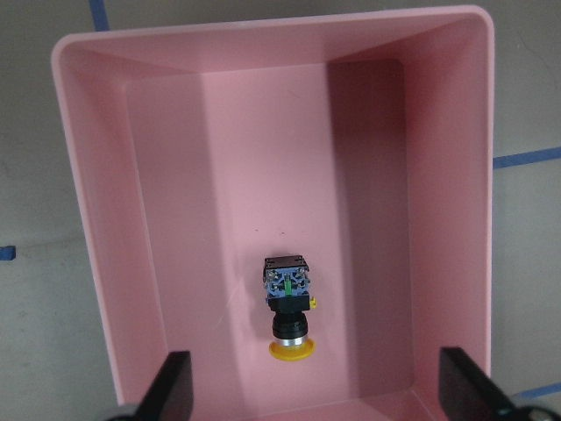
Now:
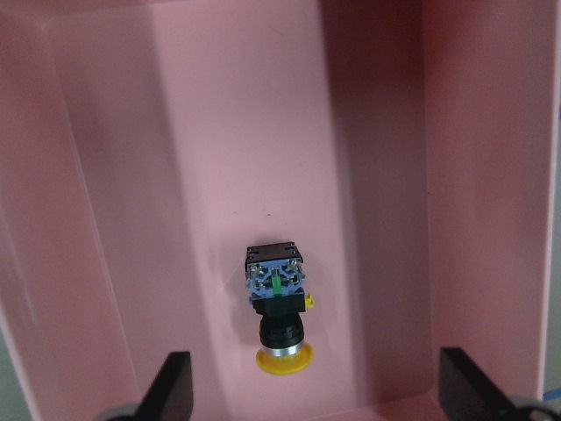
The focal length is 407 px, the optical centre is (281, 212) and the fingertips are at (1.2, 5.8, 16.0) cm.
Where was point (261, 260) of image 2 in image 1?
[276, 267]
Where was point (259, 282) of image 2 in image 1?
[274, 285]
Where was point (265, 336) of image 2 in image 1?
[277, 329]
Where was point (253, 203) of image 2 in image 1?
[271, 223]
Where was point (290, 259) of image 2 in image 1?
[299, 267]
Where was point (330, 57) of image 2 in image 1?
[333, 113]
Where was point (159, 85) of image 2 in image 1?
[205, 132]
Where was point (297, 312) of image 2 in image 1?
[303, 311]
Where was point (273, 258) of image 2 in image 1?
[285, 266]
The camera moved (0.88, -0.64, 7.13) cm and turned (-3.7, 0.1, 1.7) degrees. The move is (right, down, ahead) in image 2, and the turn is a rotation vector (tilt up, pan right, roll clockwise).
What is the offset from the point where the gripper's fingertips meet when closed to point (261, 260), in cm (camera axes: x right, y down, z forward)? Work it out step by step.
Match in image 1: (276, 267)
Lens distortion: small, but there's too little parallax to triangulate reliably
Depth ~ 24.2 cm
Right of the camera = (x - centre x) * depth / focal length = (261 - 281) * 24.2 / 407 = -1.2 cm
Down from the camera = (y - centre y) * depth / focal length = (260 - 212) * 24.2 / 407 = 2.9 cm
Offset = (right, down, depth) - fingertips = (-1.2, 2.9, 24.2) - (1.2, 5.8, 16.0) = (-2.4, -2.9, 8.2) cm
Would the fingertips close on that exact spot? no
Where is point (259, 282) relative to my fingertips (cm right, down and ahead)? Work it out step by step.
Match in image 1: (274, 285)
Lens distortion: small
Without the rotation = (274, 285) rotated by (3.7, -0.1, -1.7) degrees = (275, 258)
Parallax in y = 258 - 282 = -24 px
Pixels from centre = 258 - 212 = 46 px
Depth = (focal length * move down - pixels from centre * move ahead) / parallax = (407 * (-0.64) - 46 * 7.13) / (-24) = (-260.48 - 327.98) / (-24) = -588.46 / (-24) = 24.5 cm
Right of the camera = (x - centre x) * depth / focal length = (259 - 281) * 24.5 / 407 = -1.3 cm
Down from the camera = (y - centre y) * depth / focal length = (282 - 212) * 24.5 / 407 = 4.2 cm
Offset = (right, down, depth) - fingertips = (-1.3, 4.2, 24.5) - (1.2, 5.8, 16.0) = (-2.5, -1.6, 8.5) cm
Would the fingertips close on that exact spot? no
